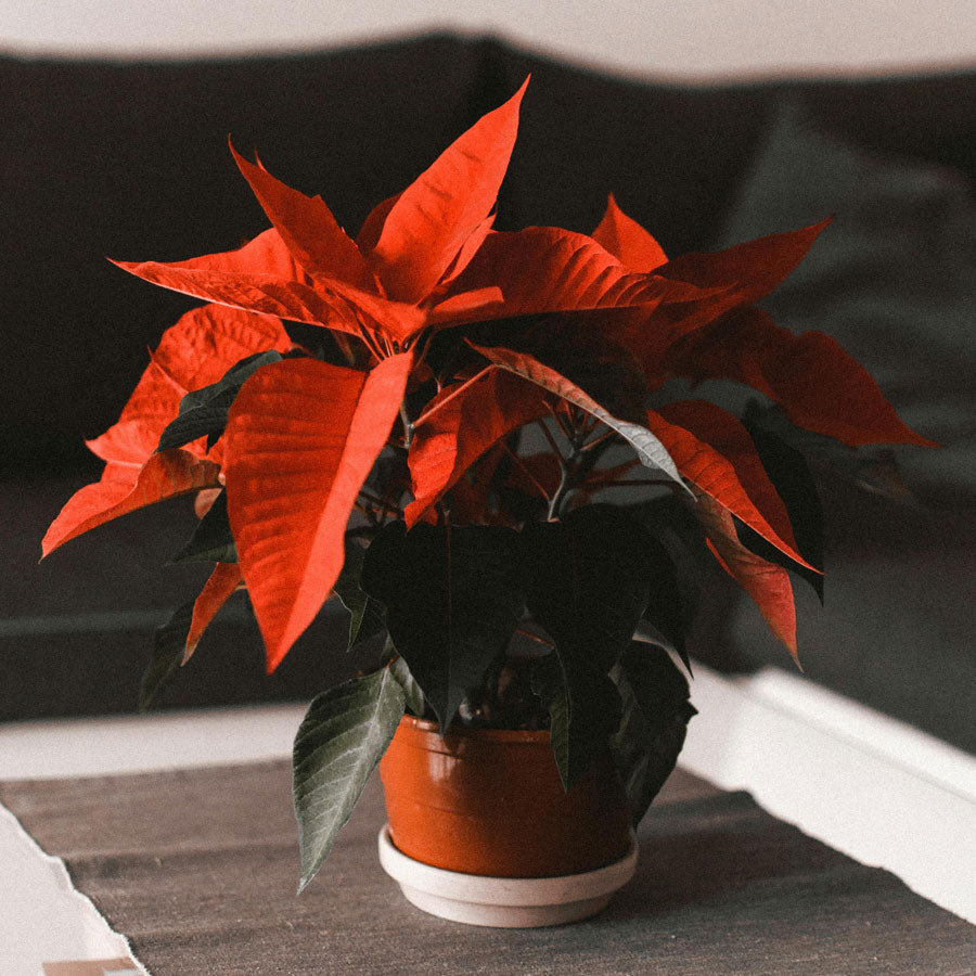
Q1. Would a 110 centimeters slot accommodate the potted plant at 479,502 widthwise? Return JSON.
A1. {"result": true}

